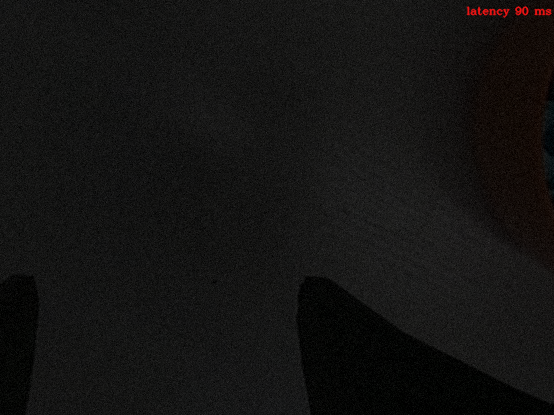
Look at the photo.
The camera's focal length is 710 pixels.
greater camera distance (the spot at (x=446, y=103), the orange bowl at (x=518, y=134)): spot at (x=446, y=103)
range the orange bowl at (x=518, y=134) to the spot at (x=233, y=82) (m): 0.127
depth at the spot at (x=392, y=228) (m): 0.330
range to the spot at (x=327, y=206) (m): 0.328
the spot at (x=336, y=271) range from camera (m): 0.332
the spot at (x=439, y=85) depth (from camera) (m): 0.323
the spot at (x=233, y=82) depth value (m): 0.320
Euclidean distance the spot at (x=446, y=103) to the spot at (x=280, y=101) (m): 0.073
